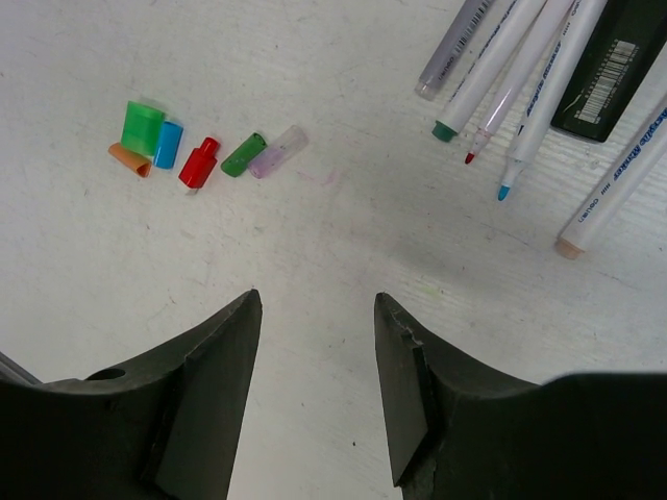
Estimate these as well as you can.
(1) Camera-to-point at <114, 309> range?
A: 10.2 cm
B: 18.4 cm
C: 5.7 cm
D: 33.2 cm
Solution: D: 33.2 cm
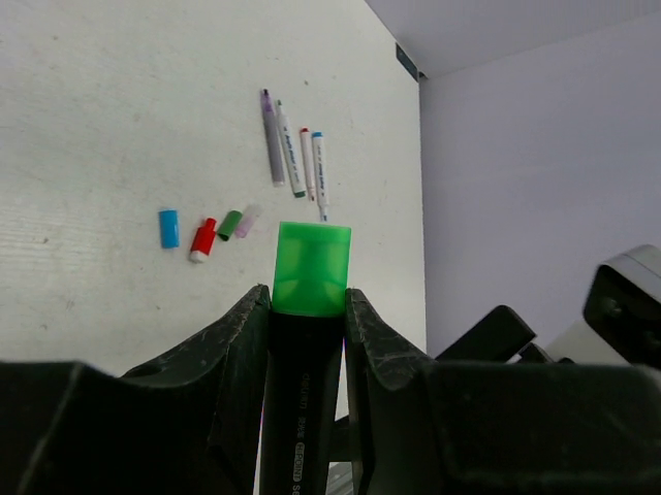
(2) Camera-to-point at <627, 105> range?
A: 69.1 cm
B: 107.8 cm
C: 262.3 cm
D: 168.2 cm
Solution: A: 69.1 cm
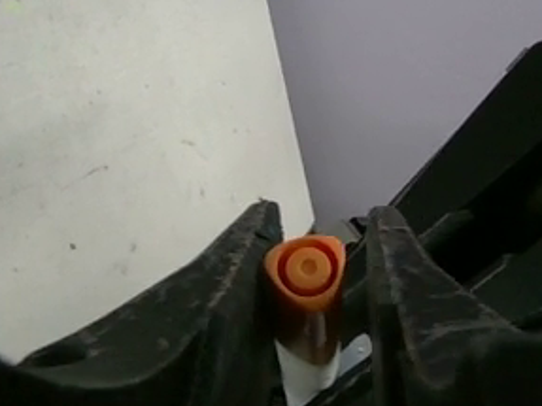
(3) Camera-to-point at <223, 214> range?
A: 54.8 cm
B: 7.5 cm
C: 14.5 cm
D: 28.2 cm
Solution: A: 54.8 cm
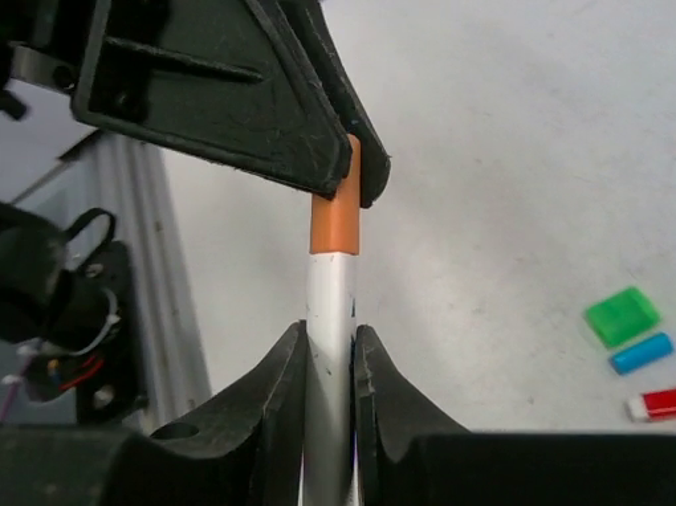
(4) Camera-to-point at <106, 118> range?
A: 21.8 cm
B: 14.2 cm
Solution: B: 14.2 cm
